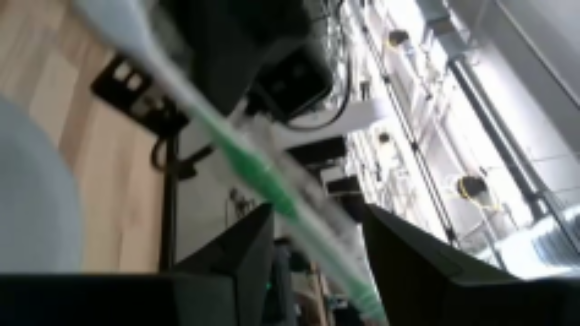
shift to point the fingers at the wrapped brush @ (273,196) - 1.7 cm left, then 0.4 cm up
